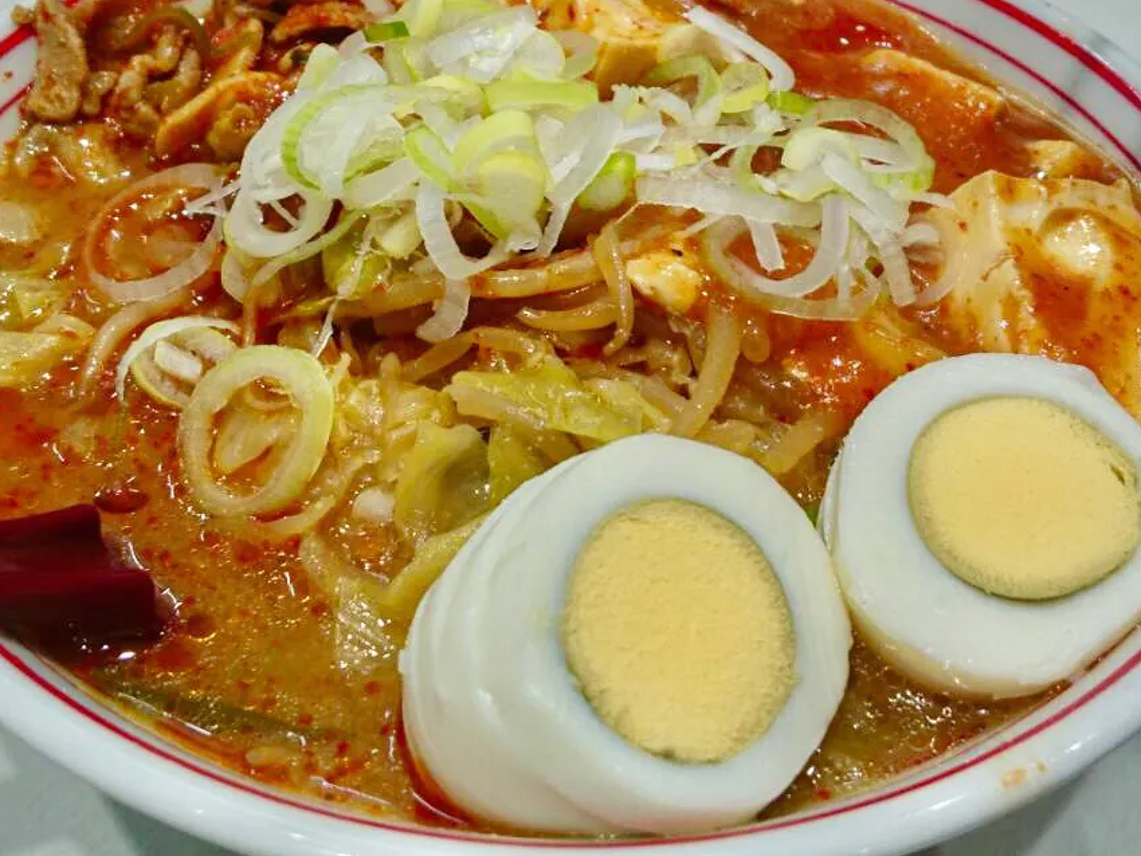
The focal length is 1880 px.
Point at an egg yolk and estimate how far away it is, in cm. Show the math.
Location: (679, 632)
Endpoints: (626, 509), (733, 756)
Size in pixels = √((733 - 626)² + (756 - 509)²) = 269 px
Real size ≈ 3.1 cm
Depth = focal length × real size / size in pixels = 1880 × 3.1 / 269 = 21.7 cm
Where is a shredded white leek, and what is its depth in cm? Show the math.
Location: (569, 149)
Endpoints: (253, 138), (929, 171)
Size in pixels = √((929 - 253)² + (171 - 138)²) = 677 px
Real size ≈ 9.6 cm
Depth = focal length × real size / size in pixels = 1880 × 9.6 / 677 = 26.7 cm
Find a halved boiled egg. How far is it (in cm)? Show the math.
Location: (627, 648)
Endpoints: (410, 745), (824, 556)
Size in pixels = √((824 - 410)² + (745 - 556)²) = 455 px
Real size ≈ 5.2 cm
Depth = focal length × real size / size in pixels = 1880 × 5.2 / 455 = 21.5 cm
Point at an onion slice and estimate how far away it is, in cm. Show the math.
Location: (297, 447)
Endpoints: (210, 510), (302, 352)
Size in pixels = √((302 - 210)² + (510 - 352)²) = 183 px
Real size ≈ 2.5 cm
Depth = focal length × real size / size in pixels = 1880 × 2.5 / 183 = 25.7 cm
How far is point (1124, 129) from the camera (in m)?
0.29
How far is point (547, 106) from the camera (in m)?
0.27
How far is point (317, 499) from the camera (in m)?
0.26
